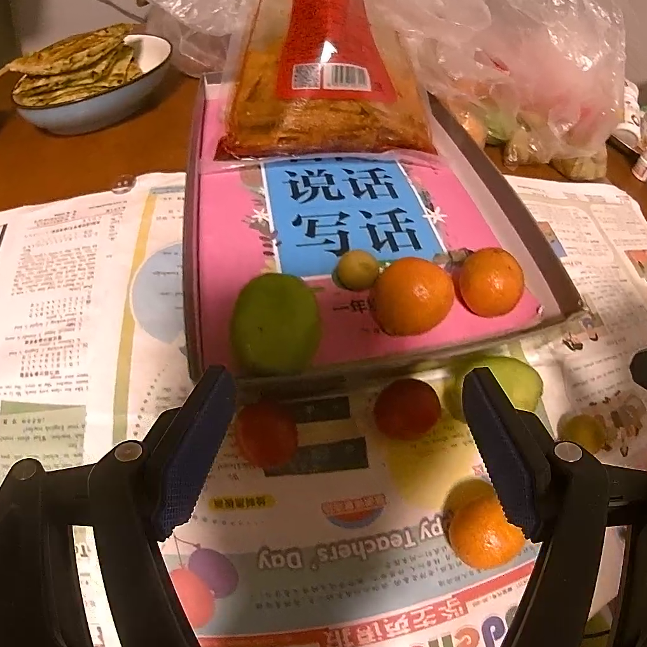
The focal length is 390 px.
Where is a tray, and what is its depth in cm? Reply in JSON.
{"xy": [457, 205], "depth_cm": 30.1}
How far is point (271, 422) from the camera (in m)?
0.159
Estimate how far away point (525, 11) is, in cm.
26.6
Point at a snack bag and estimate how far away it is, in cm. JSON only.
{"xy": [323, 78], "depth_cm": 27.0}
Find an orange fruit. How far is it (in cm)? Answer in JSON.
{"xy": [411, 294], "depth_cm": 19.4}
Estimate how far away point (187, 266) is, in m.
0.192
